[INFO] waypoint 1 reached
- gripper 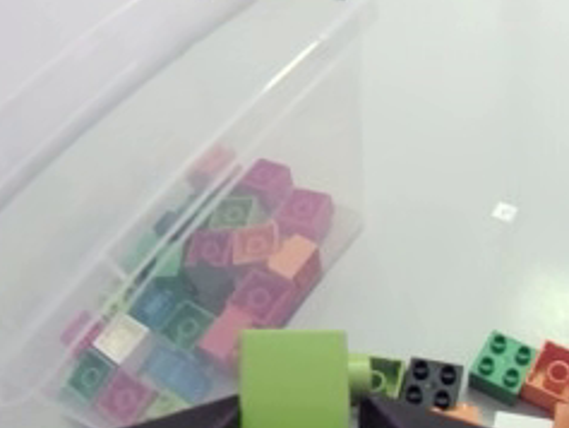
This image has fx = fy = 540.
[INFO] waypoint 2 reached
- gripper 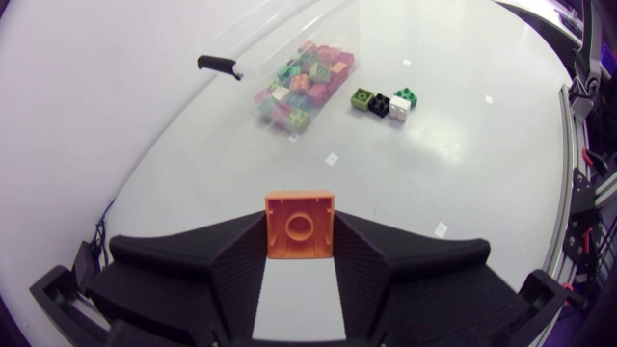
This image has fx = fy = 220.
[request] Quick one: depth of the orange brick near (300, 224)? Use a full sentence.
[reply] The camera's distance to the orange brick near (300, 224) comes out to 0.089 m.
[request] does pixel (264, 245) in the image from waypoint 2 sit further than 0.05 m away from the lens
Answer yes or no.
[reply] Yes
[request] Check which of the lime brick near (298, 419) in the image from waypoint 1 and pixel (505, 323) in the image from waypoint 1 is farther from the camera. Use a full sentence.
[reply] In terms of distance to the camera, between the lime brick near (298, 419) in the image from waypoint 1 and pixel (505, 323) in the image from waypoint 1 the larger belongs to pixel (505, 323) in the image from waypoint 1.
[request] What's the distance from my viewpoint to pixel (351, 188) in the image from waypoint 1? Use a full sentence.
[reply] The depth of pixel (351, 188) in the image from waypoint 1 is 0.361 m.
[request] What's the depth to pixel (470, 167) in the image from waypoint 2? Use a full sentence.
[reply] The distance between the lens and pixel (470, 167) in the image from waypoint 2 is 0.261 m.
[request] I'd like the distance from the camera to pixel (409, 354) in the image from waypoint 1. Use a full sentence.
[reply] Along the camera's viewing axis, pixel (409, 354) in the image from waypoint 1 is 0.320 m out.
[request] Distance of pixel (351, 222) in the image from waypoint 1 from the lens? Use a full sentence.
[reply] Pixel (351, 222) in the image from waypoint 1 sits 0.381 m from the camera.
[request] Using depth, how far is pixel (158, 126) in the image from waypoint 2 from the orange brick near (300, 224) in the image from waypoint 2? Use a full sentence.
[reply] The distance of pixel (158, 126) in the image from waypoint 2 from the orange brick near (300, 224) in the image from waypoint 2 is about 0.622 m.
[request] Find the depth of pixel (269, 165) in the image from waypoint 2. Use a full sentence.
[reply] Seen from the camera, pixel (269, 165) in the image from waypoint 2 lies at a depth of 0.374 m.
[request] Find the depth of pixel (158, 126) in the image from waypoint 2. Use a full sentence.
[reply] The distance between the lens and pixel (158, 126) in the image from waypoint 2 is 0.540 m.
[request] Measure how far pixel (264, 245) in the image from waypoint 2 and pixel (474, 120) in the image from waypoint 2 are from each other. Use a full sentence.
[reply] In the real scene, pixel (264, 245) in the image from waypoint 2 and pixel (474, 120) in the image from waypoint 2 are separated by 0.395 m, point to point.
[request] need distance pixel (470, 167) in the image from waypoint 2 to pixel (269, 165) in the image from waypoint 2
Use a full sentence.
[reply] Between pixel (470, 167) in the image from waypoint 2 and pixel (269, 165) in the image from waypoint 2, the distance is 0.335 m.
